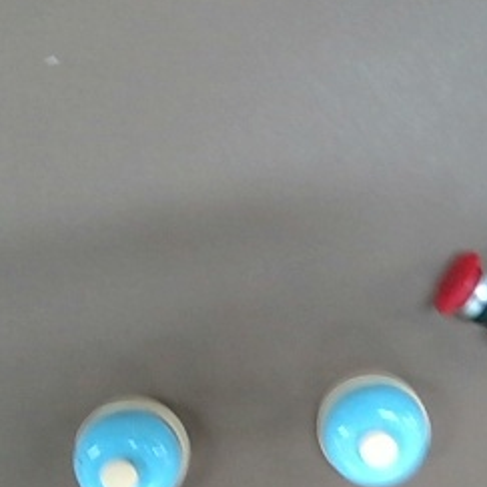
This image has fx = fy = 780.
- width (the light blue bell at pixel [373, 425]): 6.1 centimeters.
